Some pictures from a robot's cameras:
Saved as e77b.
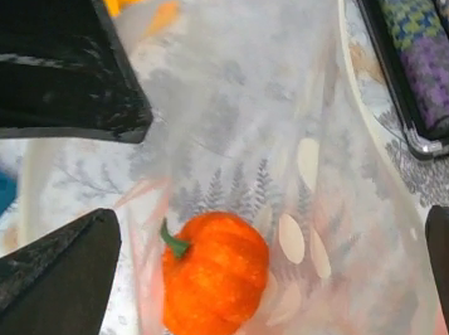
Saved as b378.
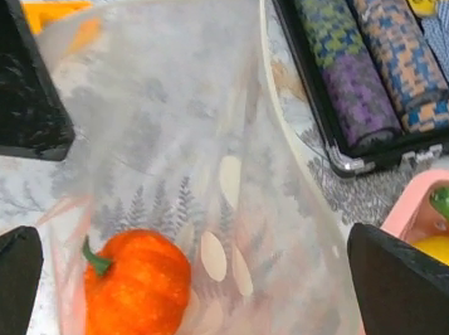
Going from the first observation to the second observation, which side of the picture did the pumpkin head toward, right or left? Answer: Left
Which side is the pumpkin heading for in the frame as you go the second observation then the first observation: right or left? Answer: Right
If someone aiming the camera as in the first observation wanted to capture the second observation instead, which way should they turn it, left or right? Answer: Right
